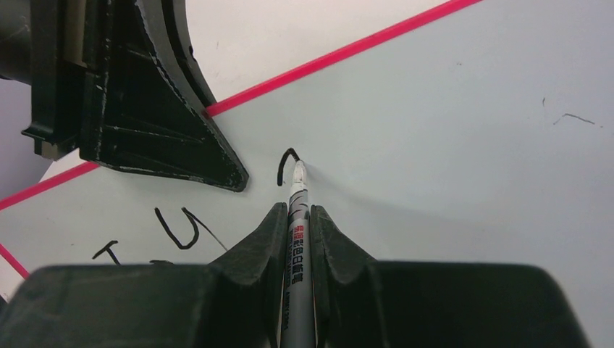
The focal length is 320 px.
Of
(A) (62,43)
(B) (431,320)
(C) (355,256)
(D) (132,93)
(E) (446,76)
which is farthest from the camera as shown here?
(E) (446,76)

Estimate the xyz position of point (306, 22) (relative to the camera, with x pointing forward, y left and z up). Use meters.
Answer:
(0.490, -0.003, 0.237)

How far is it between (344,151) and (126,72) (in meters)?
0.123

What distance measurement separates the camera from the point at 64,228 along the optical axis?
204 millimetres

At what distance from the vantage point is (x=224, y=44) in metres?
0.524

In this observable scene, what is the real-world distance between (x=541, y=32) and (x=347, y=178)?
0.136 m

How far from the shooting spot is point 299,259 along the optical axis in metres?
0.107

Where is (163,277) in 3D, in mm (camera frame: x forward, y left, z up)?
(32, 14, -11)

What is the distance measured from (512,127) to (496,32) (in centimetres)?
5.8

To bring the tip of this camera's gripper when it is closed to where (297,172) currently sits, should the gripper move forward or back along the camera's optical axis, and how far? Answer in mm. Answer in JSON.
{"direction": "forward", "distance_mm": 29}

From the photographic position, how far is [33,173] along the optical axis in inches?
22.28

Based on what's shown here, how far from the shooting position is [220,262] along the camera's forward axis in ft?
0.266

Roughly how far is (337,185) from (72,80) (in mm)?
148

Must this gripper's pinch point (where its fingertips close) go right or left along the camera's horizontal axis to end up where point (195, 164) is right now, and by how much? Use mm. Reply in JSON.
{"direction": "left", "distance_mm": 59}

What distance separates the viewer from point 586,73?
18.1 cm

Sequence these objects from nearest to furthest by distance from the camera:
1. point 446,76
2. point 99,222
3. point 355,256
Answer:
point 355,256 < point 446,76 < point 99,222

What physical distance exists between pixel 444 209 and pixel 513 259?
2.66 inches

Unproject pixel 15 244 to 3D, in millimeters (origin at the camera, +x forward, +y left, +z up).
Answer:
(208, 194, -48)

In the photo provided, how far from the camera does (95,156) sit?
0.158 meters

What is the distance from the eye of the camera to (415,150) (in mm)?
196

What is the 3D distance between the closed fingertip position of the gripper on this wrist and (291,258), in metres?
0.043

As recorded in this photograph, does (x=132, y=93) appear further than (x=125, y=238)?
No

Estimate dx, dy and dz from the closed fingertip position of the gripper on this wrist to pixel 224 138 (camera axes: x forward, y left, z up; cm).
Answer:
(2.9, 4.2, 3.8)

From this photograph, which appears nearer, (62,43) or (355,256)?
(355,256)

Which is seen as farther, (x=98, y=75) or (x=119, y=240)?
(x=119, y=240)

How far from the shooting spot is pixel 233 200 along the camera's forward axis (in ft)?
0.648

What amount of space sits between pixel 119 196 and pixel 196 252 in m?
0.061
